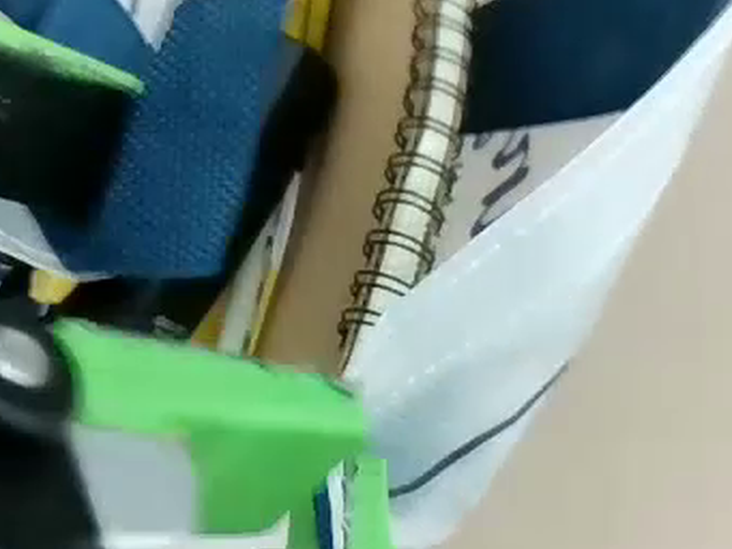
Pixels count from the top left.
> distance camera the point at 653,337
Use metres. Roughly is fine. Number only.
0.38
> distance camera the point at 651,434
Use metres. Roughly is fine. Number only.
0.39
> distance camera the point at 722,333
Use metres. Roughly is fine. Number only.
0.40
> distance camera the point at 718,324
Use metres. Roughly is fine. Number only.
0.40
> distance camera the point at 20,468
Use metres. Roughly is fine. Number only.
0.06
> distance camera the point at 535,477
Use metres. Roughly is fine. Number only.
0.37
